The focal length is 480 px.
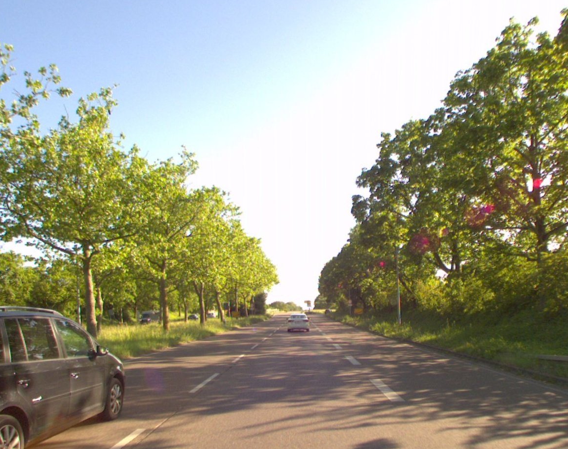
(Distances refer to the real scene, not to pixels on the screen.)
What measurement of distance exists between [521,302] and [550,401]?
14.9m

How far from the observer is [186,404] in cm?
807

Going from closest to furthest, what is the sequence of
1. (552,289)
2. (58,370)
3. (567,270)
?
(58,370), (567,270), (552,289)

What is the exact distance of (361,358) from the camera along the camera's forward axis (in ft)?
52.8

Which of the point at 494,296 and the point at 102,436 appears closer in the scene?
the point at 102,436

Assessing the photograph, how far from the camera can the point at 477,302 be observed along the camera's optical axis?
25.7 metres

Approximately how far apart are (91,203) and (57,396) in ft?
51.4

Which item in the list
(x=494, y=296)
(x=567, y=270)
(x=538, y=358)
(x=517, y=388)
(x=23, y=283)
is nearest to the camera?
(x=517, y=388)

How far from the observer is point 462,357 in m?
15.2

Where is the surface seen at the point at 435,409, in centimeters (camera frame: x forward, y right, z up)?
(721, 244, -293)

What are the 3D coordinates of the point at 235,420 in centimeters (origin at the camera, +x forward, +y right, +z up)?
(680, -73, -289)

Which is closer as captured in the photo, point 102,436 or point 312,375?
point 102,436

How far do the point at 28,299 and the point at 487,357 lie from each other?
57961 millimetres

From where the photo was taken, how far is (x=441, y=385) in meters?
9.67

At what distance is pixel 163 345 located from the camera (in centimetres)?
2217

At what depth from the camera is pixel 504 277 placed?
22933mm

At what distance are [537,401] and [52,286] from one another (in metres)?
66.1

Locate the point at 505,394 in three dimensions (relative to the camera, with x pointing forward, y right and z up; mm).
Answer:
(8544, 4228, -3167)

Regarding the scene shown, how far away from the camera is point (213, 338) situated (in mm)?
30923

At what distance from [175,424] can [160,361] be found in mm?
9950

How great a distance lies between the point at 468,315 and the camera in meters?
25.4

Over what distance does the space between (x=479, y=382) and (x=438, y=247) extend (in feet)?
64.3

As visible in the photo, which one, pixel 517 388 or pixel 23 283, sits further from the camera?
pixel 23 283
